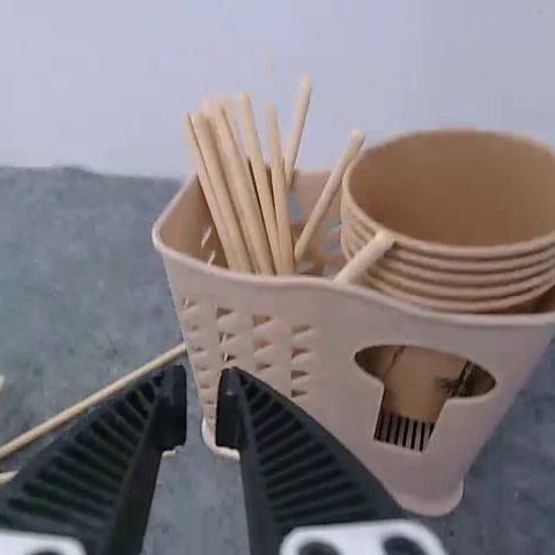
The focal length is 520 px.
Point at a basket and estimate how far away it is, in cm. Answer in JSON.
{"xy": [310, 335], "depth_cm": 20.4}
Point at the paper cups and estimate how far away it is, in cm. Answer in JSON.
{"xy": [466, 197], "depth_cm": 20.7}
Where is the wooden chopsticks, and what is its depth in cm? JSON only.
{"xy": [235, 197], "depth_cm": 24.0}
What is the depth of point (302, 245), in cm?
25.0
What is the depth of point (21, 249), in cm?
46.3
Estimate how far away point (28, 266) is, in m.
0.445
